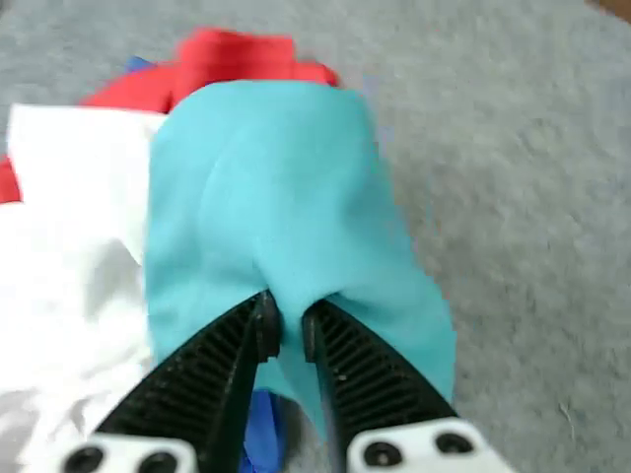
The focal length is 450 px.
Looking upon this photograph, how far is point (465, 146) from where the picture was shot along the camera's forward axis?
0.297 m

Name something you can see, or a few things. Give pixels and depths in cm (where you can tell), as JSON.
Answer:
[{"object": "teal shirt", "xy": [276, 188], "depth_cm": 13.3}, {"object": "red shirt", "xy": [238, 53]}, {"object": "white shirt", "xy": [68, 227]}]

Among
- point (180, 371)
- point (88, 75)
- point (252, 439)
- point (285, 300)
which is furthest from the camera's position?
point (88, 75)

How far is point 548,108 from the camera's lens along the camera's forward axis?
0.968 feet

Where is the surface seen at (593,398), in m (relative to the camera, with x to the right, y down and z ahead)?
(0.174, 0.100, 0.269)

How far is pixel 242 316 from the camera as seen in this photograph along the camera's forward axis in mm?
119

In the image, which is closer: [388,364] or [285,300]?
[388,364]

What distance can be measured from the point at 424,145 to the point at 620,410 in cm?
20.0

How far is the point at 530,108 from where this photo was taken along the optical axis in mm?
296

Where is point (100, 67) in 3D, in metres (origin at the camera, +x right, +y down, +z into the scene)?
(-0.185, -0.149, 0.411)

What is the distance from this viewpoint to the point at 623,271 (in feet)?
0.916

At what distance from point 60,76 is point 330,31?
26.0cm

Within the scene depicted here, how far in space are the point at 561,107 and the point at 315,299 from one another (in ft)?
0.838

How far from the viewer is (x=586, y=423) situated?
26.7cm

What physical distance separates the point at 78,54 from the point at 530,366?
0.451 metres

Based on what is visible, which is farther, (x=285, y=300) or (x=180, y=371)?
(x=285, y=300)

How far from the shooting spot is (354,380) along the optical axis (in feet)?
0.309

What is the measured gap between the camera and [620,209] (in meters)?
0.284
